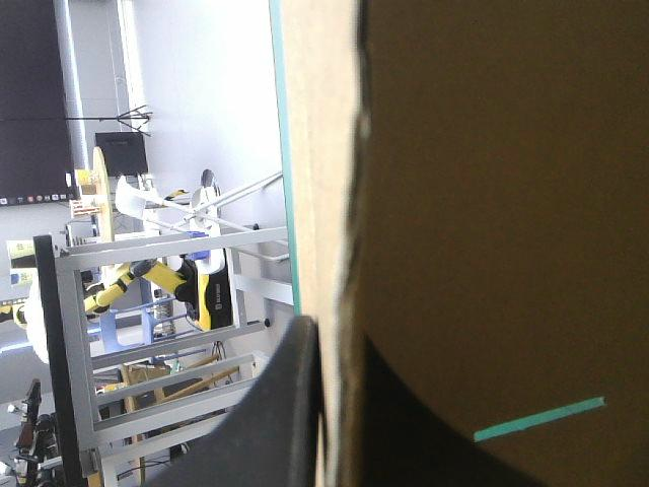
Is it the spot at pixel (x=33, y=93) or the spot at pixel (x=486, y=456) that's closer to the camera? spot at pixel (x=486, y=456)
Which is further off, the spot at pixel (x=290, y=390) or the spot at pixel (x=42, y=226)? spot at pixel (x=42, y=226)
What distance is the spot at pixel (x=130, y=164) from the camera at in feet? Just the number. 14.5
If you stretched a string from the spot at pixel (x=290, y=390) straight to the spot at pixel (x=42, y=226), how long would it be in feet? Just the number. 15.1
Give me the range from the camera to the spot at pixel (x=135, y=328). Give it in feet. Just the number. 11.9
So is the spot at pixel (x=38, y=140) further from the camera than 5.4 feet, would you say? yes
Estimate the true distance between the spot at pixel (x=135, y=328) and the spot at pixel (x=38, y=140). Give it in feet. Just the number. 5.8
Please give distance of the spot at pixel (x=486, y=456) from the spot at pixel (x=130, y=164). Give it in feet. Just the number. 15.5
